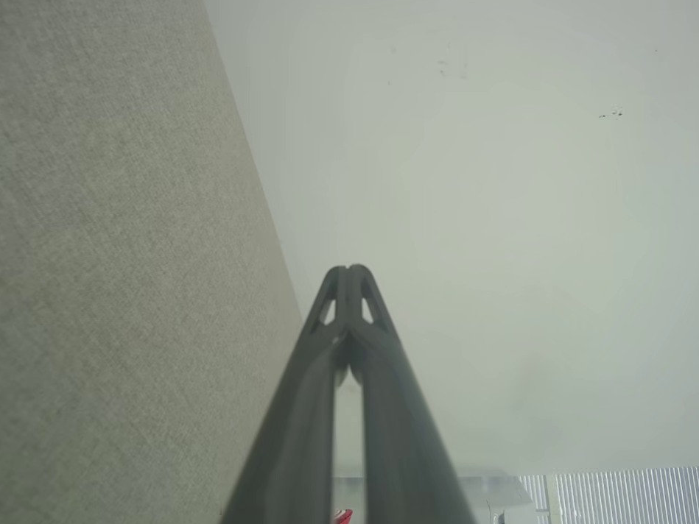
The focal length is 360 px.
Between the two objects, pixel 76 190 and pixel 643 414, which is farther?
pixel 643 414

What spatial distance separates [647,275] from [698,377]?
17.06 inches

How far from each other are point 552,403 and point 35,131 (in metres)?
1.14

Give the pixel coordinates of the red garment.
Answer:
(342, 518)

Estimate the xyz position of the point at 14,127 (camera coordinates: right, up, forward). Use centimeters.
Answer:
(-13.6, 5.5, 14.4)

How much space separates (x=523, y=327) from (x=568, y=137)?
42.4cm

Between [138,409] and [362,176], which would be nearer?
[138,409]

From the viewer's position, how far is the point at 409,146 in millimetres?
582

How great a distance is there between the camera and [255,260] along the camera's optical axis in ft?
1.22

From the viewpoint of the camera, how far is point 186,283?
251 millimetres

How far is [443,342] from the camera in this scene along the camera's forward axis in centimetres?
84.1

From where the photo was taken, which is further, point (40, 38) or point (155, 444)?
point (155, 444)

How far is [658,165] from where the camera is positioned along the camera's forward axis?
578 mm

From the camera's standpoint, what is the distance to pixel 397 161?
1.961 feet

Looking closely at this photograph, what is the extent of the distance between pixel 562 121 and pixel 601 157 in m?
0.10

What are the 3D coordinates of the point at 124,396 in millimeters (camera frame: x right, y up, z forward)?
(-116, -69, 191)

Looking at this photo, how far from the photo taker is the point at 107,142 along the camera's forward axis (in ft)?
0.63

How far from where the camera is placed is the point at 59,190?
0.532 ft
